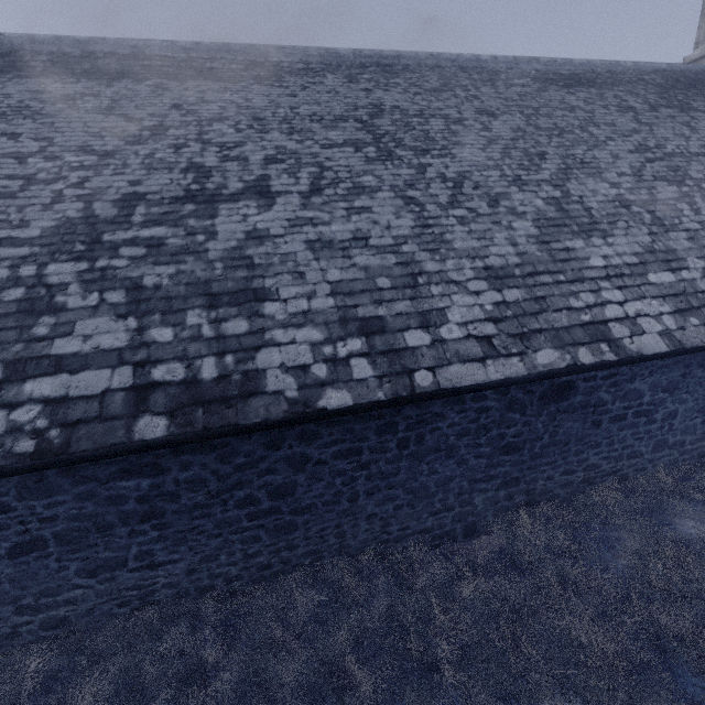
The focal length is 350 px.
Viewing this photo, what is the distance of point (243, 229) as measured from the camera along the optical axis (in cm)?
540

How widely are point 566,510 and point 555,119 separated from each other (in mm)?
8590

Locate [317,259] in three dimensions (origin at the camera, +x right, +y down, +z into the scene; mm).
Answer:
(-518, -1390, 5266)

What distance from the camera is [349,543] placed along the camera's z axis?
5117 mm

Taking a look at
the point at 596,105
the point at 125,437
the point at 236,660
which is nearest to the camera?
the point at 125,437

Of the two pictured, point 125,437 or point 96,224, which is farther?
point 96,224

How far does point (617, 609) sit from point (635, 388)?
314 centimetres

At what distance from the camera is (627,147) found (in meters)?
8.05

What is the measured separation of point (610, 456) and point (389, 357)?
4456 millimetres

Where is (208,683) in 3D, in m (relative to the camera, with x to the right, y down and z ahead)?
(-1.62, 3.72, 3.96)

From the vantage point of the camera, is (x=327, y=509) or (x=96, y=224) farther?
(x=96, y=224)

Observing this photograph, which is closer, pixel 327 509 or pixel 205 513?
pixel 205 513

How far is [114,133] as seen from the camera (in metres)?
6.34

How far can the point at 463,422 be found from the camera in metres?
4.96

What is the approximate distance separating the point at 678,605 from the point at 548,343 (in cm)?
351

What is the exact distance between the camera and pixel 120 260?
15.9ft

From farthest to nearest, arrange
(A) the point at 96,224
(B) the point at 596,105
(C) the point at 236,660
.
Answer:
(B) the point at 596,105, (A) the point at 96,224, (C) the point at 236,660

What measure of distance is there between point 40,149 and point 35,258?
265 centimetres

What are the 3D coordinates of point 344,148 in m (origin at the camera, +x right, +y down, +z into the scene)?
(-0.16, -3.96, 6.83)

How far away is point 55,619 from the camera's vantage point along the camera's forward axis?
4.32 m

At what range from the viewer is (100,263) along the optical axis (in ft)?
15.7

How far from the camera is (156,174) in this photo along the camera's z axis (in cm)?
587

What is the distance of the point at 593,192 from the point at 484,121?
286 cm
